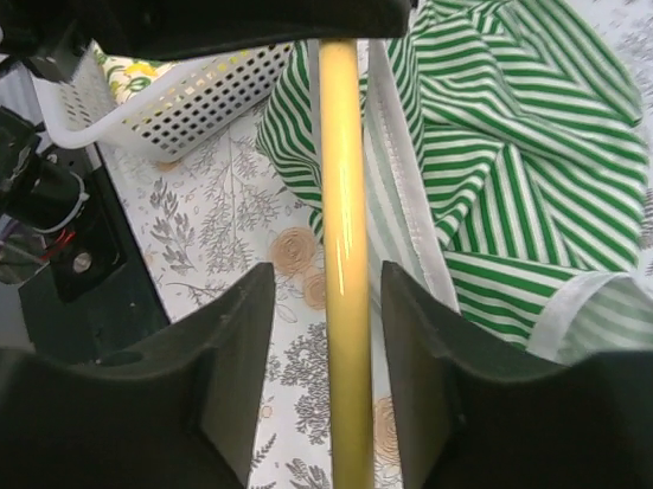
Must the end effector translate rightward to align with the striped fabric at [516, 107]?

yes

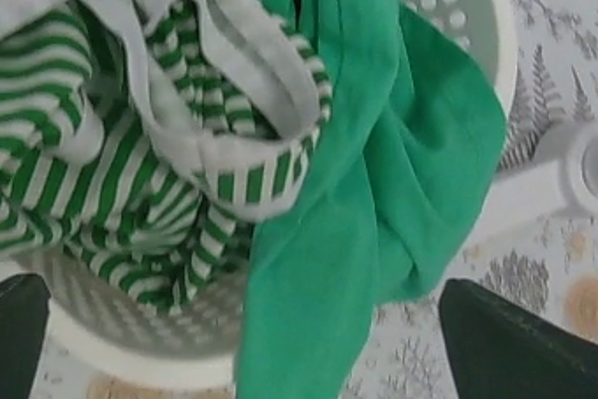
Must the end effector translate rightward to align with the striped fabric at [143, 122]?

no

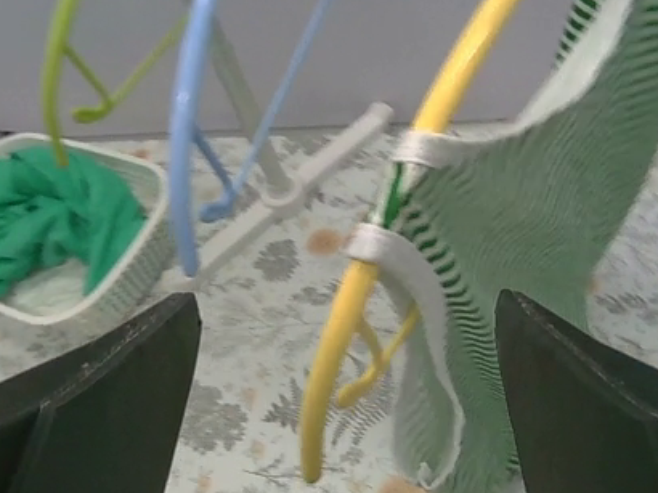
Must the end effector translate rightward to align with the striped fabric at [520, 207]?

yes

